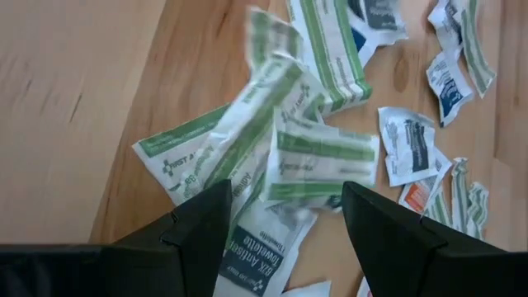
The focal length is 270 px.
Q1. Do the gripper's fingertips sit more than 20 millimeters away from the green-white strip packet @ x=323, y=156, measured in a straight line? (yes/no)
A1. yes

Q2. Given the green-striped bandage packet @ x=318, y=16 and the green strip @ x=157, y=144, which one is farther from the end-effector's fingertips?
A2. green-striped bandage packet

